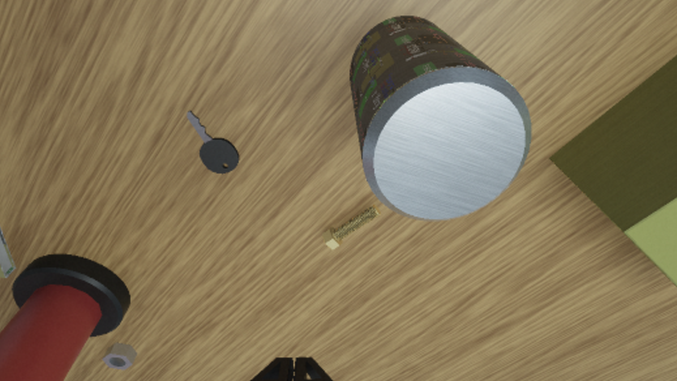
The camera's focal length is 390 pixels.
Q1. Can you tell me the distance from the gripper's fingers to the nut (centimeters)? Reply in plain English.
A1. The nut sits 36.8 cm from the gripper's fingertips.

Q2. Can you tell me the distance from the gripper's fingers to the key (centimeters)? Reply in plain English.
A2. The key sits 20.2 cm from the gripper's fingertips.

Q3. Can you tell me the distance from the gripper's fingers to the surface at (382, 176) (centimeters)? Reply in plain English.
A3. The surface at (382, 176) sits 7.8 cm from the gripper's fingertips.

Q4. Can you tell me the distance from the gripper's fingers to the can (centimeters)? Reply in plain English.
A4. The can sits 9.5 cm from the gripper's fingertips.

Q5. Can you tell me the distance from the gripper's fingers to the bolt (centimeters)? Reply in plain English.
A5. The bolt sits 20.0 cm from the gripper's fingertips.

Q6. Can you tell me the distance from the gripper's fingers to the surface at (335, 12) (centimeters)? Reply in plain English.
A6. The surface at (335, 12) sits 20.1 cm from the gripper's fingertips.

